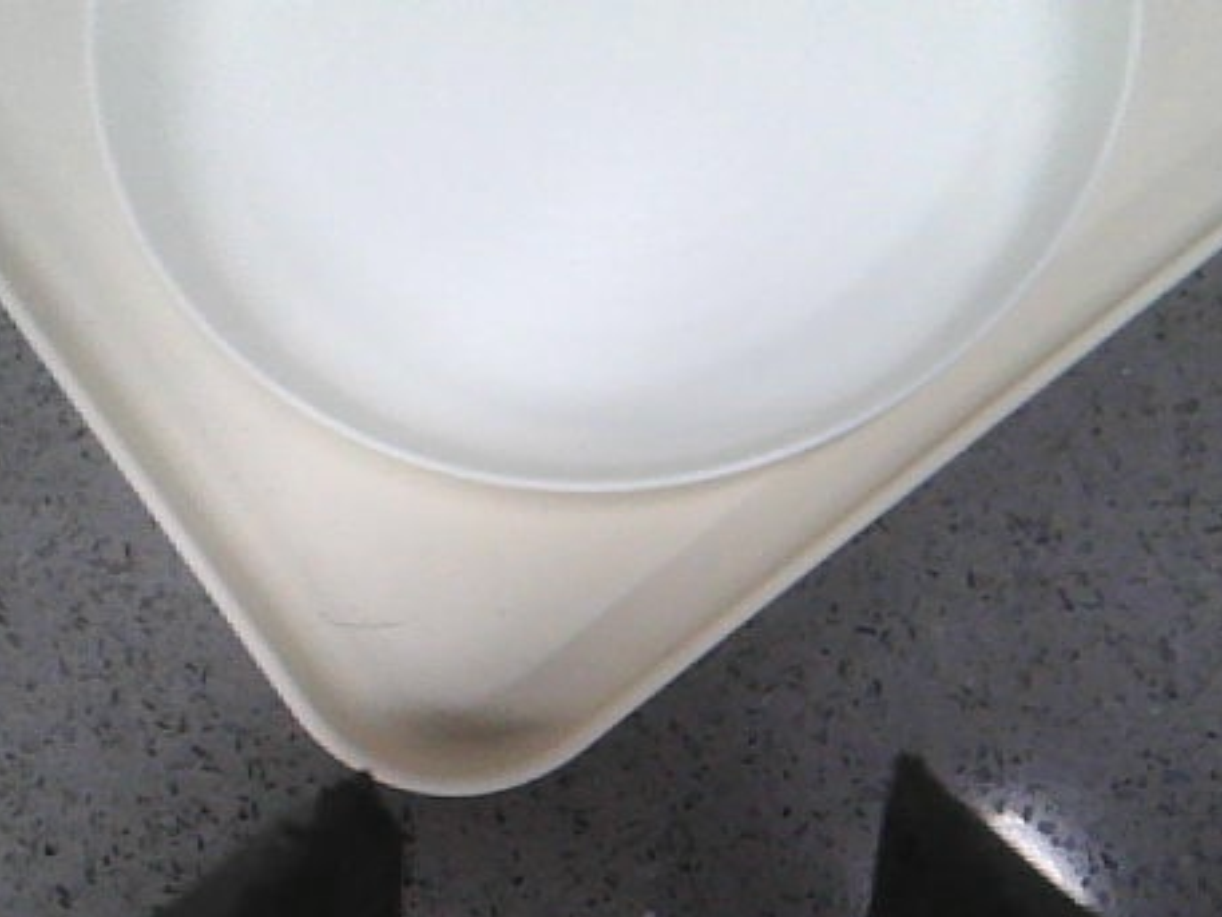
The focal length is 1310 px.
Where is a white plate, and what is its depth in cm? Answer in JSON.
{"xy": [541, 241], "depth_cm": 24.5}
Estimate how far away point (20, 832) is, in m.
0.232
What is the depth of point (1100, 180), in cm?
23.9
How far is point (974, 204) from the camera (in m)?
0.237
